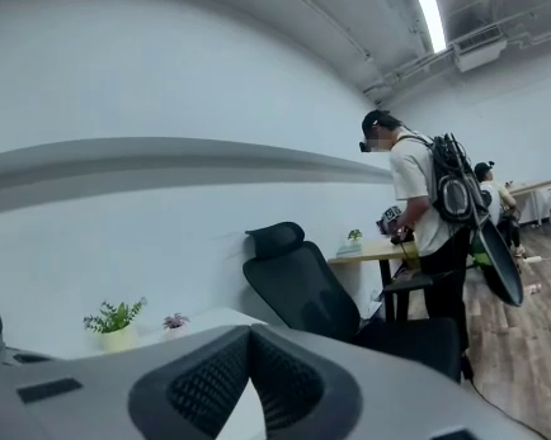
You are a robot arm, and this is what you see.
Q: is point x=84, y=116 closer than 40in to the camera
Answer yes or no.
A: Yes.
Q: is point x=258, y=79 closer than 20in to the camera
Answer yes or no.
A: No.
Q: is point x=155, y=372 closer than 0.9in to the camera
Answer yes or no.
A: No.
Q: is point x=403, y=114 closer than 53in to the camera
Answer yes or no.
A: No.
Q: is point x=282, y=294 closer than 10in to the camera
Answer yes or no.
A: No.
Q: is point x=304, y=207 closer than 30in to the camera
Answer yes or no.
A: No.
